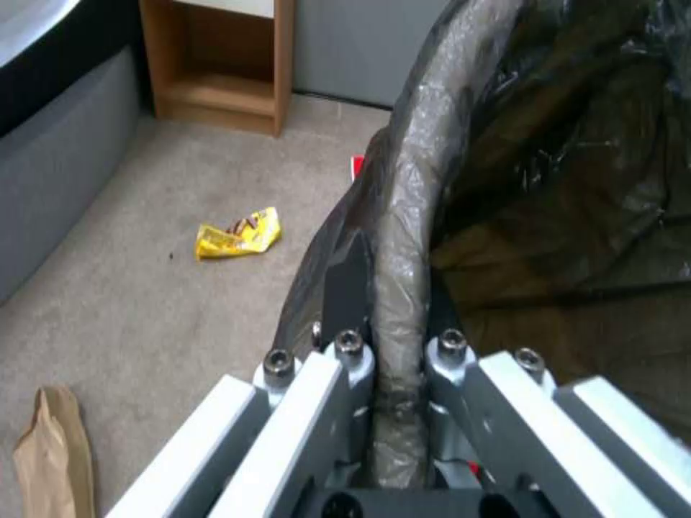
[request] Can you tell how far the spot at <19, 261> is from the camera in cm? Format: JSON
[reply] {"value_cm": 62.5}
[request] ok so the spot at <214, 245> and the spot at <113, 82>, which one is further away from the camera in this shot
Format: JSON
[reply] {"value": "spot at <113, 82>"}
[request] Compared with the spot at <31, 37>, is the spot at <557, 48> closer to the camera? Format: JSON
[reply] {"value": true}
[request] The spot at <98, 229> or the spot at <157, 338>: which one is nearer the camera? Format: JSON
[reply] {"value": "spot at <157, 338>"}
